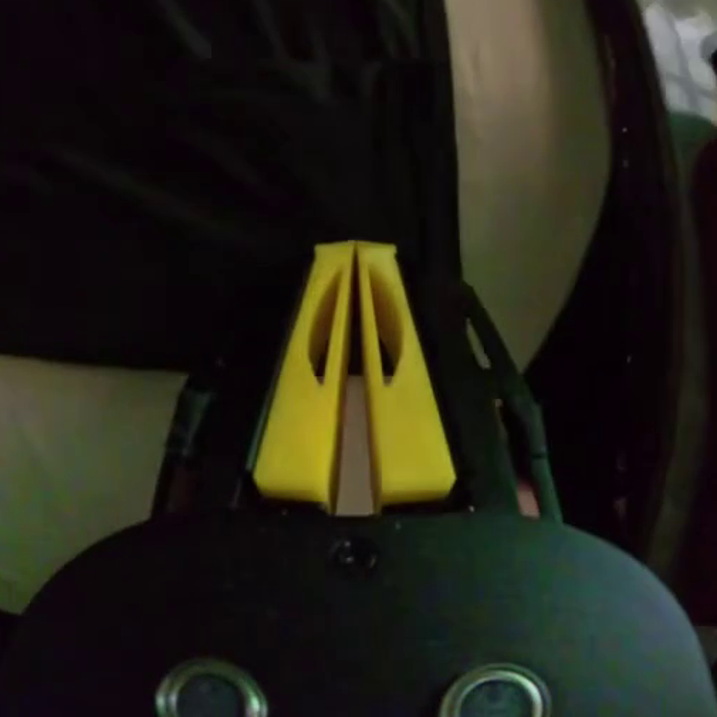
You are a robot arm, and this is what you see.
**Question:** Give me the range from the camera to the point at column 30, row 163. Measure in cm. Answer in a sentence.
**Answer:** Along the camera's viewing axis, the point at column 30, row 163 is 17.4 centimeters out.

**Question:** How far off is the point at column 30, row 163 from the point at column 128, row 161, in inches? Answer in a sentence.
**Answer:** The real-world distance between the point at column 128, row 161 and the point at column 30, row 163 is approximately 2.8 inches.

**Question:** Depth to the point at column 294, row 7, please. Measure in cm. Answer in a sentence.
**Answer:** The depth of the point at column 294, row 7 is 18.7 centimeters.

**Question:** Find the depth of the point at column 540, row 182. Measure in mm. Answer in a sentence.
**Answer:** The depth of the point at column 540, row 182 is 244 millimeters.

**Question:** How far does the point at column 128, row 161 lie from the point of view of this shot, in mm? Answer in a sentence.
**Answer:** The point at column 128, row 161 appears at a camera distance of 189 millimeters.

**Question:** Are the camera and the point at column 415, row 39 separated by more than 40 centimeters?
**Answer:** No.

